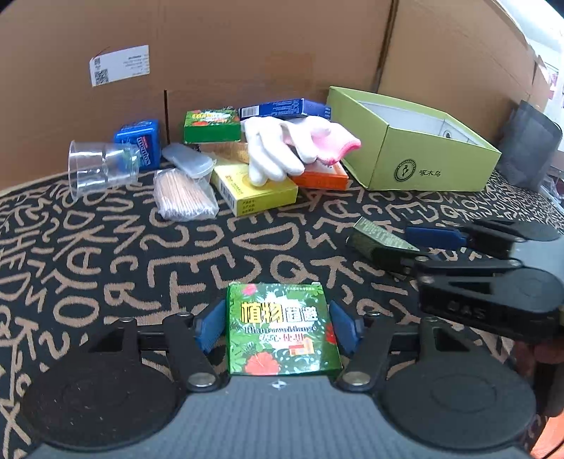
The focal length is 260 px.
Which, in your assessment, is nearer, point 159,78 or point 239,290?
point 239,290

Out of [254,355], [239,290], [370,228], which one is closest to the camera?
[254,355]

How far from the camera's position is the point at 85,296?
0.150 metres

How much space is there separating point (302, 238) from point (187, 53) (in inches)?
10.56

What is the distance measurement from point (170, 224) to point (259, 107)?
0.180 metres

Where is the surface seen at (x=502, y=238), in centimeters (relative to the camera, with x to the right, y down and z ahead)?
(16.3, 0.0, 13.8)

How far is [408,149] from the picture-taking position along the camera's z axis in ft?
0.872

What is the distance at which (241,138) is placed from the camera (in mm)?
270

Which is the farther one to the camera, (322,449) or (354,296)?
(354,296)

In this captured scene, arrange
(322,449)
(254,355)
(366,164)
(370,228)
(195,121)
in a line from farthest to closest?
(366,164)
(195,121)
(370,228)
(254,355)
(322,449)

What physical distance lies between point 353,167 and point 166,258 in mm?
254

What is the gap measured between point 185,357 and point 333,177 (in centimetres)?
25.7

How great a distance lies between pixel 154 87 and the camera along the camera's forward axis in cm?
26.6

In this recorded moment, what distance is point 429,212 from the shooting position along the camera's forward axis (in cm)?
29.1

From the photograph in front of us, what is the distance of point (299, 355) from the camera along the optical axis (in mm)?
114

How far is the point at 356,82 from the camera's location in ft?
1.189

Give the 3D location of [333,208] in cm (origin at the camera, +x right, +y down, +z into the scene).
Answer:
(5.7, -3.0, 26.6)

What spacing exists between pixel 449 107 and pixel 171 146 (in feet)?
1.860

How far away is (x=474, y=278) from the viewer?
106 millimetres

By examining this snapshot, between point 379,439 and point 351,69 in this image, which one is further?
point 351,69

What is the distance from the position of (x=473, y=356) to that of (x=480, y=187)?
0.439 meters

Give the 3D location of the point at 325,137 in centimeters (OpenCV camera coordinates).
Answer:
(4.9, -10.3, 25.4)

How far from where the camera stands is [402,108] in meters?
0.387
